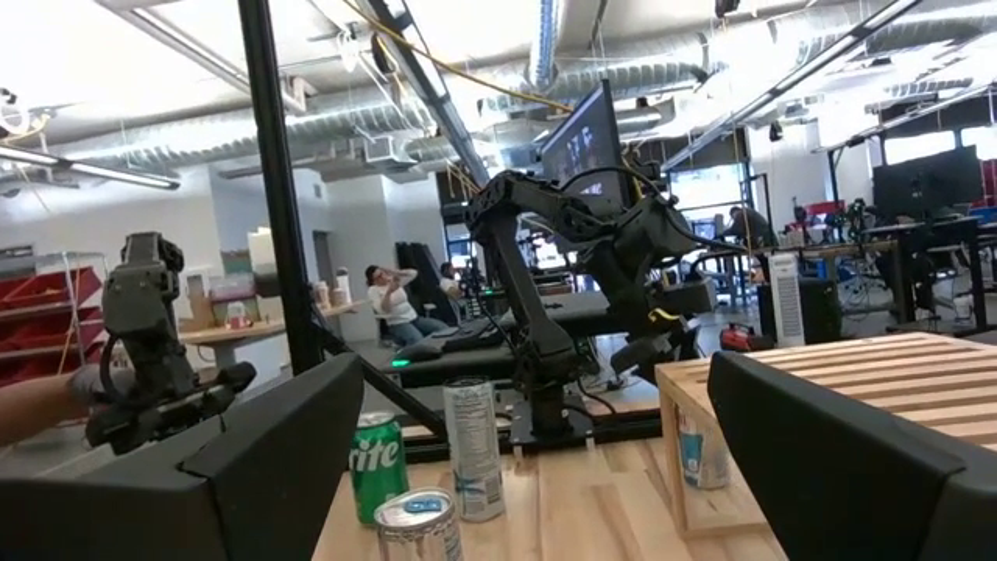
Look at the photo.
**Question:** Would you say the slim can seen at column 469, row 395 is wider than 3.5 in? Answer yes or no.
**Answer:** No.

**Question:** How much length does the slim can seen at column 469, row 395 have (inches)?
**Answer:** Best guess, 6.3 in.

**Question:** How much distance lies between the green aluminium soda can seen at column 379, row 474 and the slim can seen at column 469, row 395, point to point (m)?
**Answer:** They're about 0.142 m apart.

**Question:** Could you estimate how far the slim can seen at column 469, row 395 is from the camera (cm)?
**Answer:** The camera is 56.8 cm from the slim can seen at column 469, row 395.

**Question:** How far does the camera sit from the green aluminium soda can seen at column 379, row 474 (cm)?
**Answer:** It's about 58.3 cm away.

